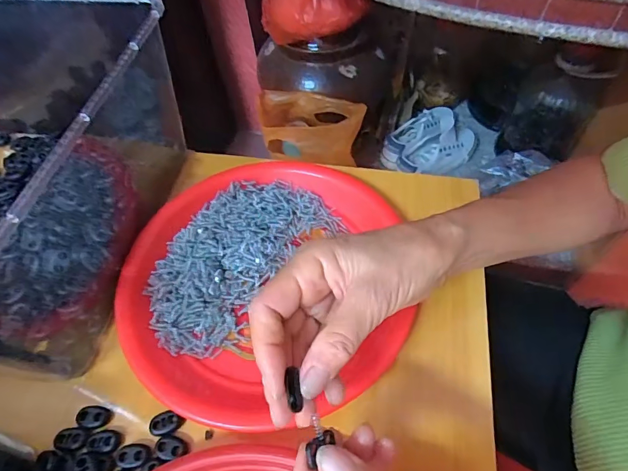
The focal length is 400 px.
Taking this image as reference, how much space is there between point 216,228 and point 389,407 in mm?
201

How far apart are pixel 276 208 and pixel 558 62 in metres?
0.695

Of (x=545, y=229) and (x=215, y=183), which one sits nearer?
(x=545, y=229)

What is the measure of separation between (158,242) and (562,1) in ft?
1.637

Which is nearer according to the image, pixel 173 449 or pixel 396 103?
pixel 173 449

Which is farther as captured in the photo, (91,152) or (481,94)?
(481,94)

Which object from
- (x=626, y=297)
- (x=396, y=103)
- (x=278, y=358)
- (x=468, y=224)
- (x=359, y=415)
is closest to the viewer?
(x=278, y=358)

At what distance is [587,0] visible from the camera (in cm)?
43.0

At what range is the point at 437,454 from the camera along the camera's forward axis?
0.263 m

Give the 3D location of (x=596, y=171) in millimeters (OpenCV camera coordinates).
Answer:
(229, -52, 317)

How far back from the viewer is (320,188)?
0.383 m

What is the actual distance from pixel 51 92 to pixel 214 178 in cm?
23.6

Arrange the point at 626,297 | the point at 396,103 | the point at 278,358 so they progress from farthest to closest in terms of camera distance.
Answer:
the point at 396,103, the point at 626,297, the point at 278,358

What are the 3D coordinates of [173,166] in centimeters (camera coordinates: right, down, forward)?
(-14.1, -6.9, 41.3)

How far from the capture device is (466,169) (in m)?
0.981

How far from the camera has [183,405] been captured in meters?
0.271

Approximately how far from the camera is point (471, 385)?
0.286 metres

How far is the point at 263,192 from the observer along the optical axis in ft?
1.239

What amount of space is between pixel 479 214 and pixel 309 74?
67.0 cm

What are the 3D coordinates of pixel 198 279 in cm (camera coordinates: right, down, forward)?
(-9.3, 3.5, 33.0)

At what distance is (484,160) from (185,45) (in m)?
0.780

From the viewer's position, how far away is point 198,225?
35.3cm

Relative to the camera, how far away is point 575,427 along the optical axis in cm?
33.2
